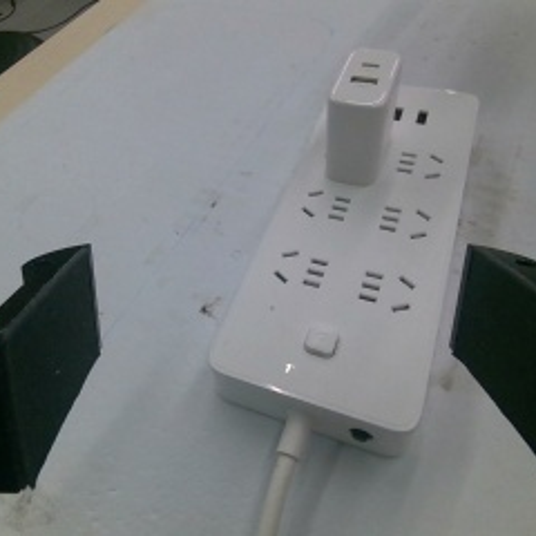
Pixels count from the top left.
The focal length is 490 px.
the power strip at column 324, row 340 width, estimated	8.4 cm.
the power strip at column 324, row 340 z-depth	19.8 cm.
